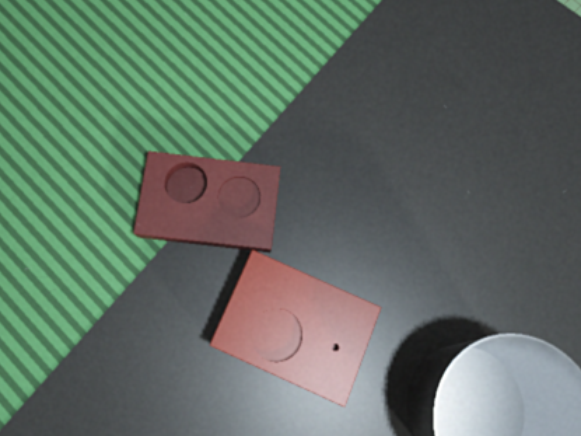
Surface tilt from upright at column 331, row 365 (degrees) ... 90 degrees
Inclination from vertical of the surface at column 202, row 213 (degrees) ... 90 degrees
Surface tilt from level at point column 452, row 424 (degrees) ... 0 degrees
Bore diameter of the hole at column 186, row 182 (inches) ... 1.2 in
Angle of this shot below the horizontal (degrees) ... 77 degrees
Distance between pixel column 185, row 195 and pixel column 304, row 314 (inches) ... 5.0 in
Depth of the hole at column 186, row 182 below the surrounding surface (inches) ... 0.6 in
